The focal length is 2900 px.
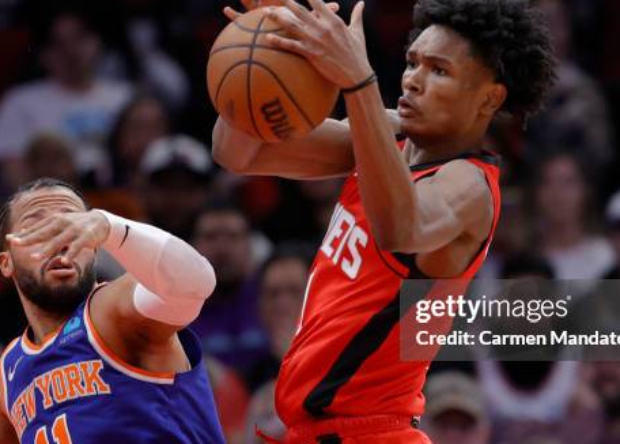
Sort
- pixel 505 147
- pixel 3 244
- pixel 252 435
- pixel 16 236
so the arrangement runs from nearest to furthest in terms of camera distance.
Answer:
pixel 16 236 < pixel 3 244 < pixel 252 435 < pixel 505 147

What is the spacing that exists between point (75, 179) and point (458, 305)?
817 centimetres

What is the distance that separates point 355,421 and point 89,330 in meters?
0.89

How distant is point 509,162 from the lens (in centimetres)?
1803

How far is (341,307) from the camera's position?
9201mm

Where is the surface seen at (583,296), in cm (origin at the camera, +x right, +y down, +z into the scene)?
(144, 39, 1525)

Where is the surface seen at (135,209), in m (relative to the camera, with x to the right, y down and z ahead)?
(-1.00, -0.07, 16.67)

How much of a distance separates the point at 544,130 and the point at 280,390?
31.4 feet

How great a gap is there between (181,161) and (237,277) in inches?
59.4

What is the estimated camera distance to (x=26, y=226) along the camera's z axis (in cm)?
920

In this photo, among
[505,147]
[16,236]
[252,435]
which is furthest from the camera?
[505,147]

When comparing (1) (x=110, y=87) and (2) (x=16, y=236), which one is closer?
(2) (x=16, y=236)

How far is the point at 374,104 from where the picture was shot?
8312 mm

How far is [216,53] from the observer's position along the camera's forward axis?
343 inches

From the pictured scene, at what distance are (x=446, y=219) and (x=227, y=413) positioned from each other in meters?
6.24

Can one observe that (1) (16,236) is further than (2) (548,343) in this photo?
No

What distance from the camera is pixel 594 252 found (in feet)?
56.0

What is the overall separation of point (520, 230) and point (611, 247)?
560 mm

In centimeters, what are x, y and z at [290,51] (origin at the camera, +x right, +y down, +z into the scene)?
(-6, -50, 846)

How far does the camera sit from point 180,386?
9176 millimetres

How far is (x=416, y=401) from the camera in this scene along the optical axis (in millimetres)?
9418

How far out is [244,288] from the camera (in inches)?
641
